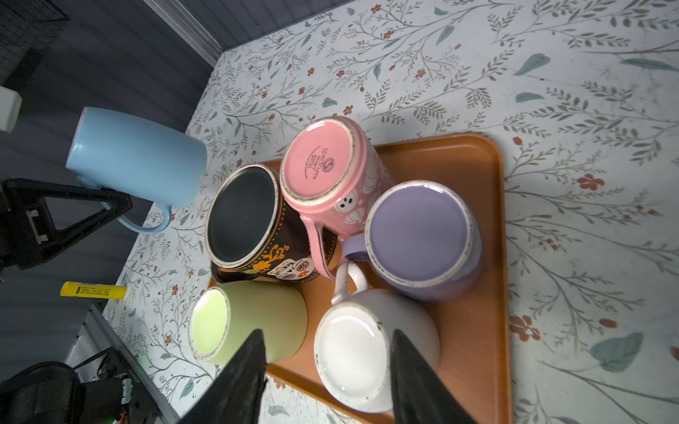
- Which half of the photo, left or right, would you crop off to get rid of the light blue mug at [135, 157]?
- Left.
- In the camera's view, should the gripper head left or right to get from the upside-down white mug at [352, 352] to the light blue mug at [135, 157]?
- Left.
